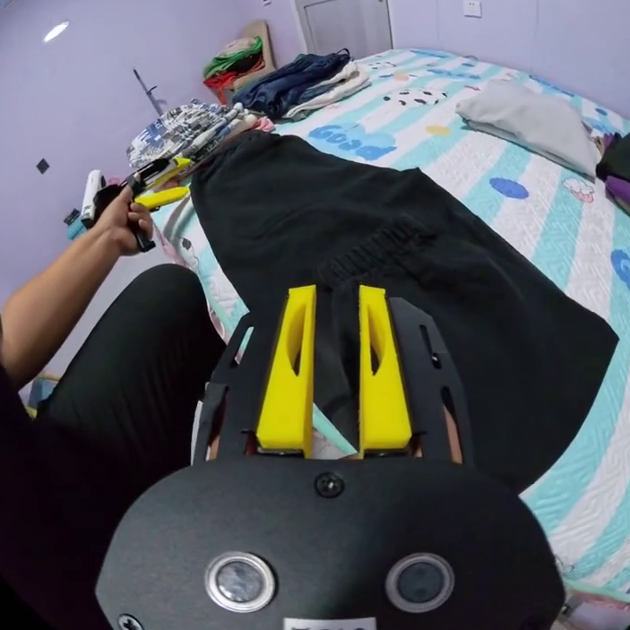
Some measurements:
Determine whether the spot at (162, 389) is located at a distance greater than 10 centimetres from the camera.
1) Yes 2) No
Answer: 1
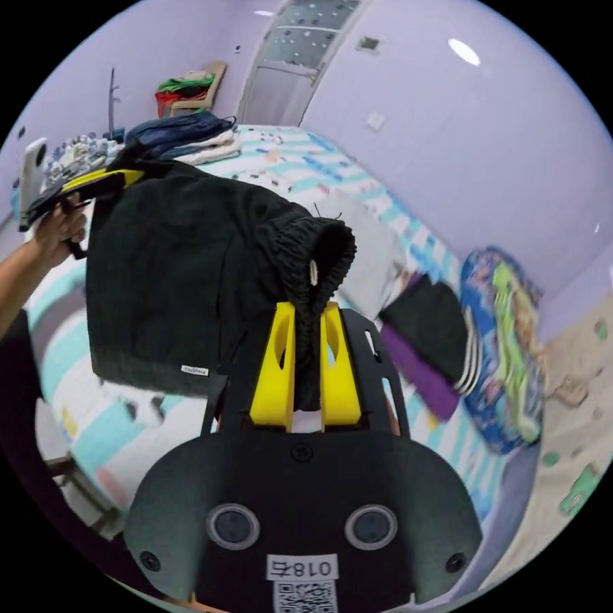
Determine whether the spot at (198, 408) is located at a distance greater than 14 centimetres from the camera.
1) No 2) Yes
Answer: 2
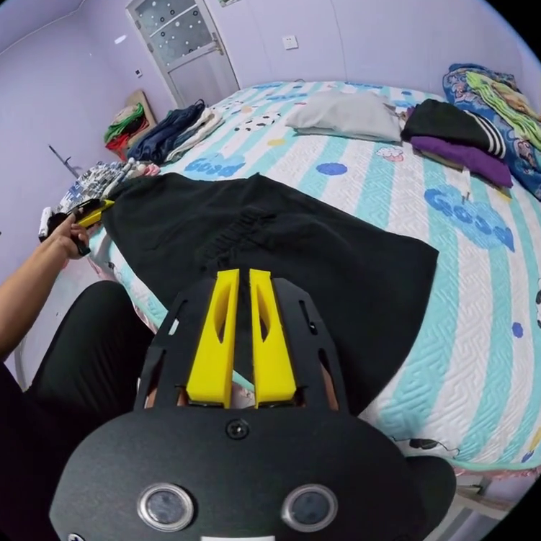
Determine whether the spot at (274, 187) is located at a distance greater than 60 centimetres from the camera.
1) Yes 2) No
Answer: 2
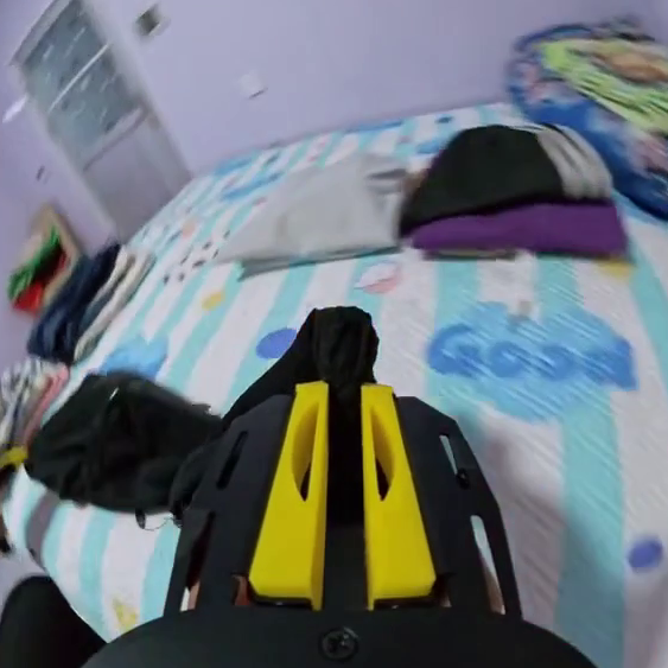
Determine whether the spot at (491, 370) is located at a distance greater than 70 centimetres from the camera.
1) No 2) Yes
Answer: 1
